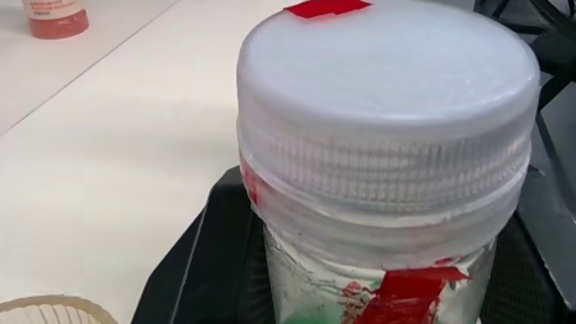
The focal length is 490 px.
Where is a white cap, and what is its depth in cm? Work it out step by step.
Location: (389, 88)
Opposite edges: (239, 131), (530, 131)
Span in the image = 530 − 239 = 291 px
Actual span ≈ 3.6 cm
Distance from the camera = focal length × actual span ÷ span in the image = 490 × 3.6 ÷ 291 = 6.1 cm
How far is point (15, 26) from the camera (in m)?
0.568
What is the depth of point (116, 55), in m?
0.508
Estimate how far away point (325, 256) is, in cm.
5.9
